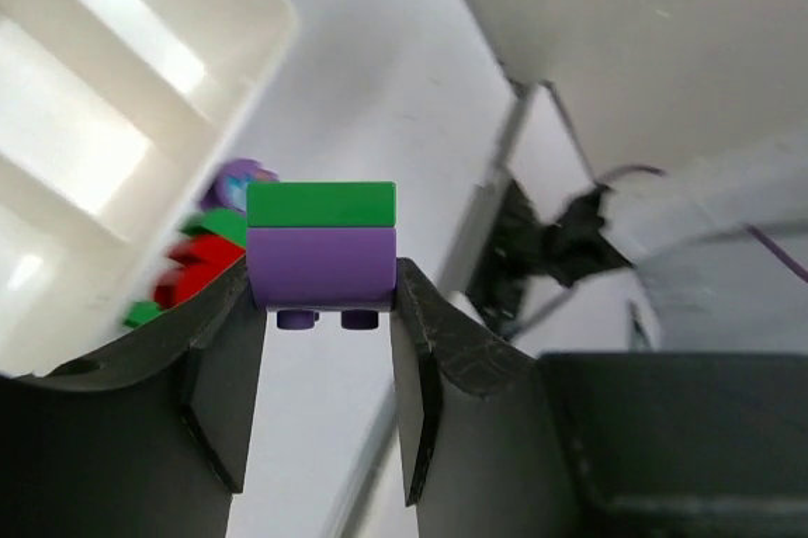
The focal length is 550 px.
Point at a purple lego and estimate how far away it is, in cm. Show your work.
Pixel: (319, 270)
Edges: (249, 269), (395, 269)
Apparent size = 395 − 249 = 146 px
Physical size ≈ 3.1 cm
Distance from the camera = focal length × physical size ÷ apparent size = 550 × 3.1 ÷ 146 = 11.7 cm
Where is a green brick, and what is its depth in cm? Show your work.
Pixel: (278, 204)
Edges: (248, 204), (394, 204)
Apparent size = 394 − 248 = 146 px
Physical size ≈ 3.1 cm
Distance from the camera = focal length × physical size ÷ apparent size = 550 × 3.1 ÷ 146 = 11.7 cm
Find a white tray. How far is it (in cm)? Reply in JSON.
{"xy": [97, 40], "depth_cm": 29.3}
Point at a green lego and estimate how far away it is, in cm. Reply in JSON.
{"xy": [225, 222], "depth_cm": 35.7}
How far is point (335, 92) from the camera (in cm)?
49.6
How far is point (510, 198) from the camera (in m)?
0.688
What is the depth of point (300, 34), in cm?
47.4
